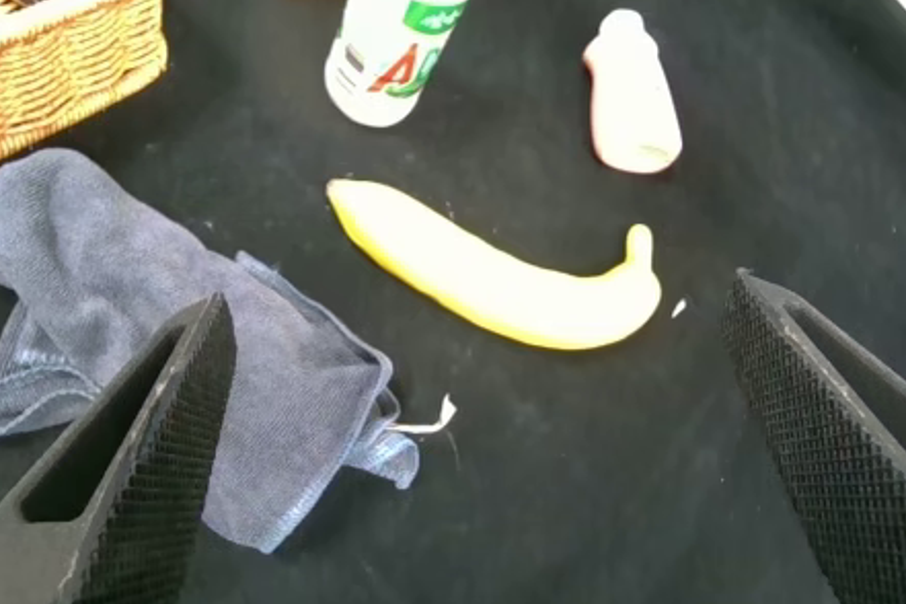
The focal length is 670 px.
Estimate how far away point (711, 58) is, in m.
0.488
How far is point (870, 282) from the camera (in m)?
0.454
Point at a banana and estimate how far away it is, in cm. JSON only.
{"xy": [549, 309], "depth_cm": 31.6}
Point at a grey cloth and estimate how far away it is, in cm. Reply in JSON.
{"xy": [105, 268], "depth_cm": 24.3}
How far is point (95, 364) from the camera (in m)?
0.240
